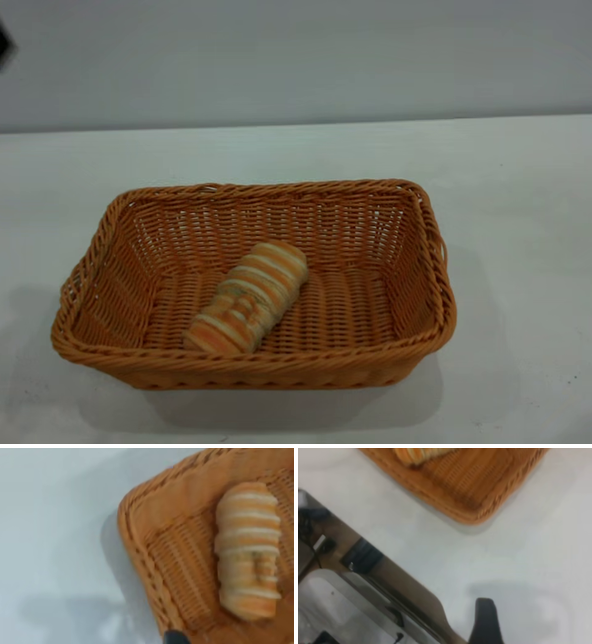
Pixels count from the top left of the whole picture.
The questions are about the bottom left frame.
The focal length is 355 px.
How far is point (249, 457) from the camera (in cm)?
35.6
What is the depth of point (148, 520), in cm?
37.4
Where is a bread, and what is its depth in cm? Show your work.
Location: (247, 551)
Endpoints: (247, 620), (248, 482)
Size in the image = sqrt((248 - 247)^2 + (620 - 482)^2) = 138 px
Physical size ≈ 14.3 cm
Depth = focal length * physical size / size in the image = 355 * 14.3 / 138 = 36.8 cm
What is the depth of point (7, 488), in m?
0.40
